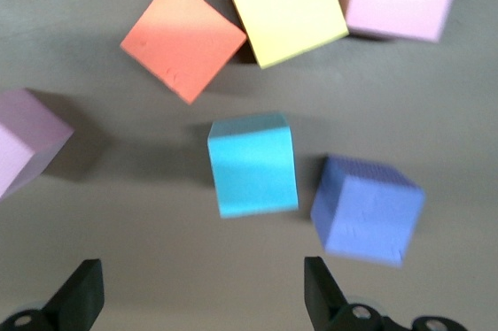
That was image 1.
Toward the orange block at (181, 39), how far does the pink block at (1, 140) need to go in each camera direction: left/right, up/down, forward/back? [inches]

Right 5.4 inches, up 2.7 inches, back 1.0 inches

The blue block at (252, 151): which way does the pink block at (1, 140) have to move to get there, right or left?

Right

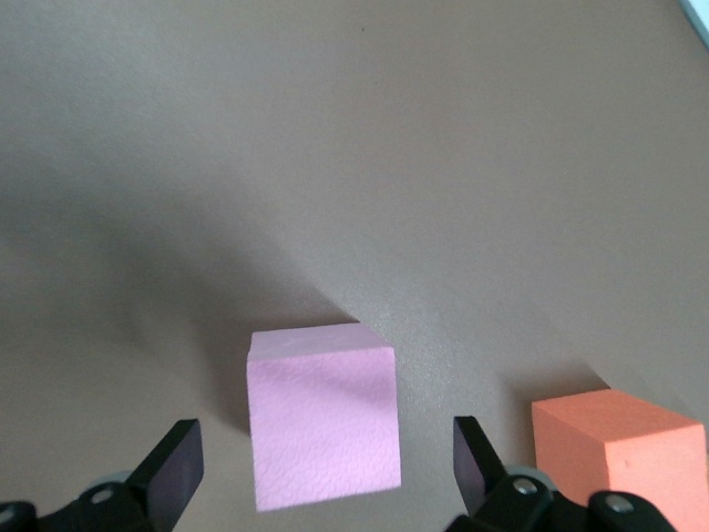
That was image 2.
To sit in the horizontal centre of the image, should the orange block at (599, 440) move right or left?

Left

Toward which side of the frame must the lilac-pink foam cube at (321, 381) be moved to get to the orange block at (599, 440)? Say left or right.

Right

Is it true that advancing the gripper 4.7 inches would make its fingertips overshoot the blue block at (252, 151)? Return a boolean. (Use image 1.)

True

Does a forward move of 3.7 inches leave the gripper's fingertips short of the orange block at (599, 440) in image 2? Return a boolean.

False

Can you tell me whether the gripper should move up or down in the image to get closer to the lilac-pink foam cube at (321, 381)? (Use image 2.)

Up

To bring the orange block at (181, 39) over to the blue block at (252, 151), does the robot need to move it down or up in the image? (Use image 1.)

Down

